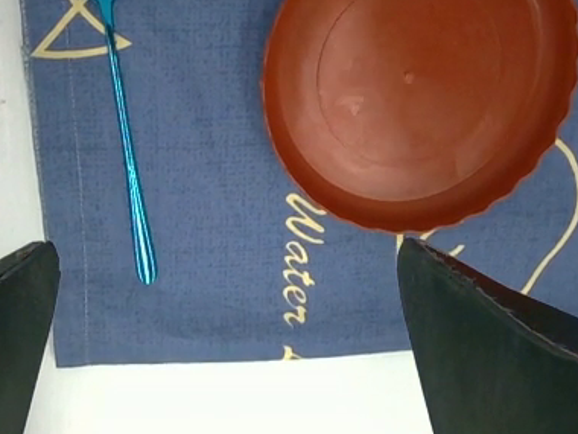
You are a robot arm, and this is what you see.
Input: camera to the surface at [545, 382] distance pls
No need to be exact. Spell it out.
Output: Nine centimetres
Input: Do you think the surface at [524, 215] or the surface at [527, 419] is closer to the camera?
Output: The surface at [527, 419]
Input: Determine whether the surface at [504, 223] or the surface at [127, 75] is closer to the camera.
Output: The surface at [127, 75]
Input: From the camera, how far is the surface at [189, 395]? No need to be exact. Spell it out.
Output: Thirty-eight centimetres
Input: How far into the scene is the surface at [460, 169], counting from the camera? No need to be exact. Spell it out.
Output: Thirty-six centimetres
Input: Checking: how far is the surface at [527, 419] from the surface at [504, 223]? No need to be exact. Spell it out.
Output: Thirty centimetres
